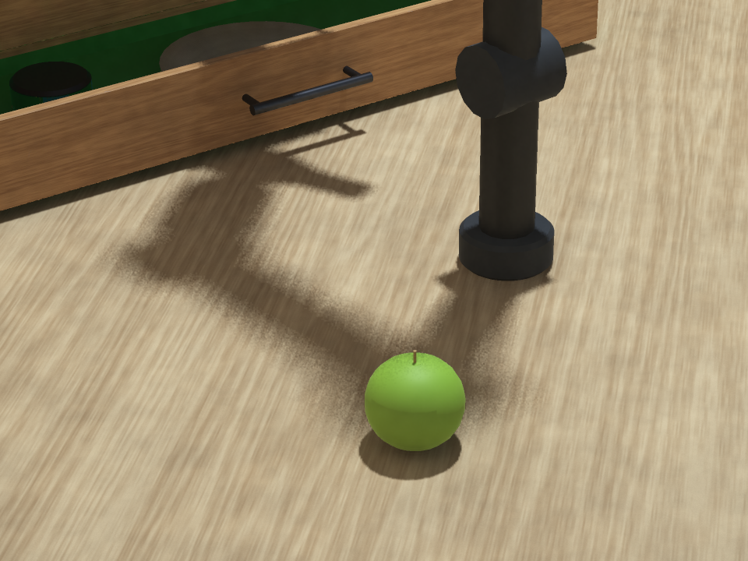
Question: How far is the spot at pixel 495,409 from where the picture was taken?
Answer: 1.6 m.

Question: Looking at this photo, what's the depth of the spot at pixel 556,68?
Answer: 1.7 m.

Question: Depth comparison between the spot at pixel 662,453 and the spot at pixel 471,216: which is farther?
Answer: The spot at pixel 471,216.

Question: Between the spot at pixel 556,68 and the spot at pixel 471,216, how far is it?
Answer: 0.2 m.

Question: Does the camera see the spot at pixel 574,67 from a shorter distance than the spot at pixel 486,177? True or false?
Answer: False.

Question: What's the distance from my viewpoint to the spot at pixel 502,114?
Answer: 1.7 m.

